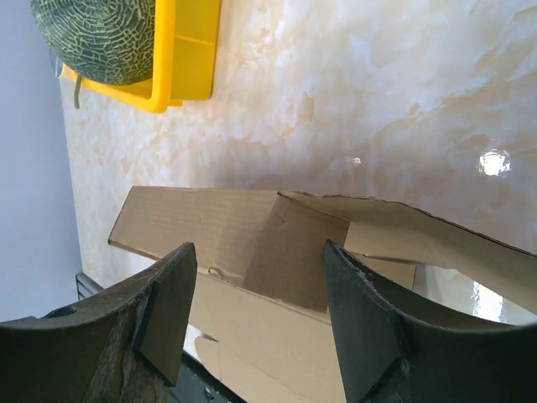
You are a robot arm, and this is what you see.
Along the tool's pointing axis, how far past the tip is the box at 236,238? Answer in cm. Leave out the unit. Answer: 1.2
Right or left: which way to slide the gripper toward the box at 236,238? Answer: left
